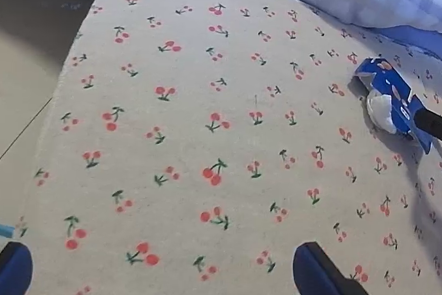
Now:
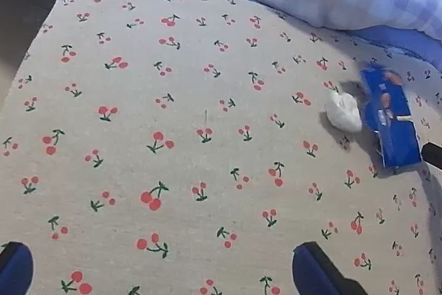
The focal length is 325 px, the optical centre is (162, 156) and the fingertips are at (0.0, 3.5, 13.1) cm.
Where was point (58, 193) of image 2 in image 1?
[122, 168]
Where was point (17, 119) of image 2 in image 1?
[75, 96]
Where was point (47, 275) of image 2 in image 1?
[115, 247]
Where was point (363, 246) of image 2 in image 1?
[390, 227]
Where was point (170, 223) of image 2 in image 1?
[229, 197]
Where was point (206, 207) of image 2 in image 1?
[259, 184]
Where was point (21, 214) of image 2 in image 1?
[86, 187]
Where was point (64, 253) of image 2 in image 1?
[131, 225]
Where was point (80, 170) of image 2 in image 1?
[143, 146]
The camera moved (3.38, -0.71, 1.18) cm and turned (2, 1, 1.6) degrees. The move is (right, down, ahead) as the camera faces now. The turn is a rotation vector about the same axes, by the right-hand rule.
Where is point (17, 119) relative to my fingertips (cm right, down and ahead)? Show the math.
Same point in image 1: (75, 96)
Lens distortion: too large to triangulate
Depth: about 20.5 cm
Right of the camera: about -9.9 cm
Down from the camera: about -2.5 cm
From the fingertips = (right, down, depth) - fingertips = (-9.9, -2.5, 20.5) - (0.0, 3.5, 13.1) = (-9.9, -6.0, 7.4) cm
Would the fingertips close on that exact spot? no
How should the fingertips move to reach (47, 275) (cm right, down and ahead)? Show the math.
Same point in image 1: (115, 247)
Lens distortion: too large to triangulate
Depth: about 16.0 cm
Right of the camera: about -6.2 cm
Down from the camera: about 6.4 cm
From the fingertips = (right, down, depth) - fingertips = (-6.2, 6.4, 16.0) - (0.0, 3.5, 13.1) = (-6.2, 2.9, 2.9) cm
Would the fingertips close on that exact spot? no
